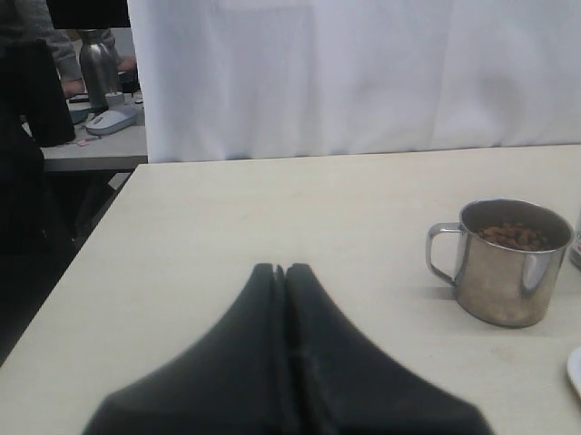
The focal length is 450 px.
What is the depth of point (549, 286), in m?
0.355
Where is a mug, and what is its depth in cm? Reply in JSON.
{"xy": [503, 285], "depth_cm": 35.2}
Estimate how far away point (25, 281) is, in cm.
66.9
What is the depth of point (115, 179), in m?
1.019
